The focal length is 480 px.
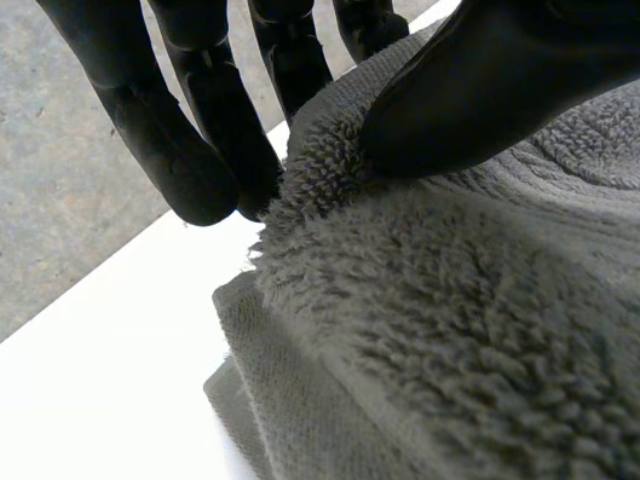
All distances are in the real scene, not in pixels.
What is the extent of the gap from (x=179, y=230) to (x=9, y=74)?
0.21 meters

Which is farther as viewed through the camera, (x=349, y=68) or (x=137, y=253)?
(x=349, y=68)

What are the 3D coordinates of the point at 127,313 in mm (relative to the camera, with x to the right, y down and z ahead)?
(-156, 60, 394)

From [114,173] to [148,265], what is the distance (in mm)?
121

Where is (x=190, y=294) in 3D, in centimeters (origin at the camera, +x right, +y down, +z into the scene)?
(-9.7, 4.1, 36.4)

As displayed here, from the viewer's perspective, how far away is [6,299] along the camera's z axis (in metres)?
0.47

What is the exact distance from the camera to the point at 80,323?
1.397 feet

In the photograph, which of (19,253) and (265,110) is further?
(265,110)

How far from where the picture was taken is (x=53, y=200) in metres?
0.48

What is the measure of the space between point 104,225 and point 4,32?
0.649ft

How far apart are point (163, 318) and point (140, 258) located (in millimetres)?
131

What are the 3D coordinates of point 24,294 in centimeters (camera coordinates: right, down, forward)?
(-29.1, 5.4, 48.0)

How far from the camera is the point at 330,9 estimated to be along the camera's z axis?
0.59 m

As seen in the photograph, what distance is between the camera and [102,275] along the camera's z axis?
1.581 feet

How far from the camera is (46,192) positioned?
0.47m

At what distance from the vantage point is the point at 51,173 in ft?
1.56

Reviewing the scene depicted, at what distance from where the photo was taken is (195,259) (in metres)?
0.41

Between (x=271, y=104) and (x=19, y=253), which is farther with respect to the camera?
(x=271, y=104)

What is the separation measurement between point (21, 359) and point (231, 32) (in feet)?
1.29

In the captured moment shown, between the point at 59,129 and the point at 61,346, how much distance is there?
0.21 m

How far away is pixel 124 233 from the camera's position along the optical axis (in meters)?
0.52
